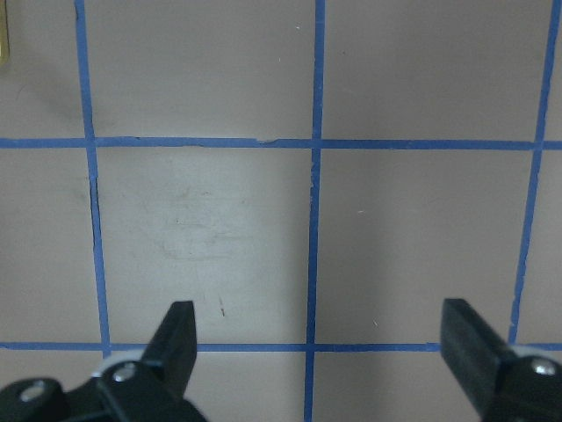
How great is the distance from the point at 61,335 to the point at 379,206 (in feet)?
1.301

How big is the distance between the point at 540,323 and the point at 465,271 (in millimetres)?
116

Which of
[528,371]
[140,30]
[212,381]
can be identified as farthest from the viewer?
[212,381]

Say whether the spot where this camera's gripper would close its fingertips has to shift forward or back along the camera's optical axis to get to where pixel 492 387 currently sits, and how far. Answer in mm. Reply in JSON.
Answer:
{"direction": "back", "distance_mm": 52}

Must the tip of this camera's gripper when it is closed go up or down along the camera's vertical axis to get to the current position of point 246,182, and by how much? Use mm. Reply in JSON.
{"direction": "up", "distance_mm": 68}

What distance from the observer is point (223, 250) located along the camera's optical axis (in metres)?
0.460

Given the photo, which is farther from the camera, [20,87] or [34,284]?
[34,284]

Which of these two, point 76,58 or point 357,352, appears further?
point 357,352

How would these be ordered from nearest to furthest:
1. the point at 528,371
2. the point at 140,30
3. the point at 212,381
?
the point at 528,371 < the point at 140,30 < the point at 212,381

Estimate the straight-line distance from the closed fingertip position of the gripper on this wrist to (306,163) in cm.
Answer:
29.7

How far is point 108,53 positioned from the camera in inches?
16.43

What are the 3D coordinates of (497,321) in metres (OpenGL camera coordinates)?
(0.247, -0.132, -0.483)

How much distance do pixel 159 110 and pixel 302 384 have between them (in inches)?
14.00

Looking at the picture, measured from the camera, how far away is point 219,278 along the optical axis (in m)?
0.467

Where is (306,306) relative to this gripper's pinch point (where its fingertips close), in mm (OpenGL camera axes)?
(10, -73, -316)

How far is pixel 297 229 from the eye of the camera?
1.499 ft

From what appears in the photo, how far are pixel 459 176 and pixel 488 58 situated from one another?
12.4cm

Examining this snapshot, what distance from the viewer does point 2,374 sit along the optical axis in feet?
1.597

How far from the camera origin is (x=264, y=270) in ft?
1.528

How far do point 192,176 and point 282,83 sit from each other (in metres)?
0.136

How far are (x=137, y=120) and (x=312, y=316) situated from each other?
0.955ft

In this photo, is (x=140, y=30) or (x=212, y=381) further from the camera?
(x=212, y=381)

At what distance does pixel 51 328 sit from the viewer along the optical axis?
0.476 meters

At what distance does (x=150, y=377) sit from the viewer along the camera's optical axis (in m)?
0.099

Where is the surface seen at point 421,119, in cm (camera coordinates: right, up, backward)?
(14.1, 9.6, -43.5)

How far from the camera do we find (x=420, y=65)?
1.392 feet

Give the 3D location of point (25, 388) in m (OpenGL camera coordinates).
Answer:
(-0.059, -0.040, -0.092)
